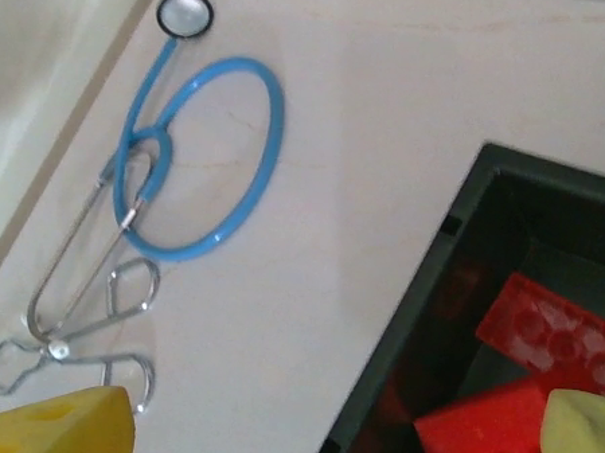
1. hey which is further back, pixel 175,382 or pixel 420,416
Pixel 175,382
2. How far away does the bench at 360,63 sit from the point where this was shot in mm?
340 millimeters
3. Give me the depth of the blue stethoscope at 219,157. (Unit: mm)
380 millimeters
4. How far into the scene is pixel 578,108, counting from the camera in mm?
256 millimeters
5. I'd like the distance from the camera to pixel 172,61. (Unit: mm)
450 millimeters
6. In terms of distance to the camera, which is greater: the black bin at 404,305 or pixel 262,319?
Pixel 262,319
